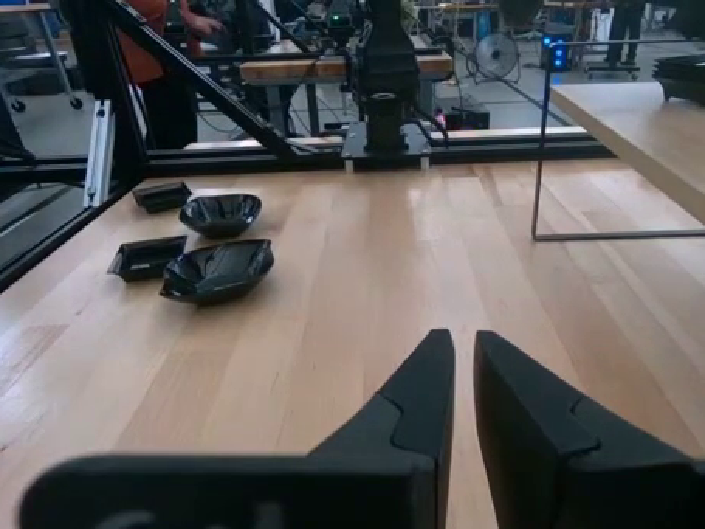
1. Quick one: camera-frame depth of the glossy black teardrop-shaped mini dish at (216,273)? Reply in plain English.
Looking through the camera, the glossy black teardrop-shaped mini dish at (216,273) is about 43.6 cm away.
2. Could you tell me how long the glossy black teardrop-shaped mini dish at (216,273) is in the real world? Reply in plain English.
In real life, the glossy black teardrop-shaped mini dish at (216,273) is about 9.3 cm long.
